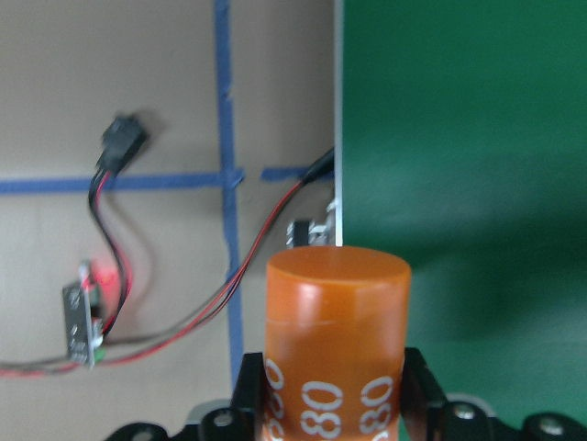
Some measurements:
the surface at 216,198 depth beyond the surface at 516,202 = 84mm
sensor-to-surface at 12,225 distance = 292mm
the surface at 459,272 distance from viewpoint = 207mm
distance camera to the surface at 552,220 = 201mm
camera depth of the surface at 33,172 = 286mm
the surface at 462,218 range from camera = 203mm
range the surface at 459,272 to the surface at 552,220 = 49mm
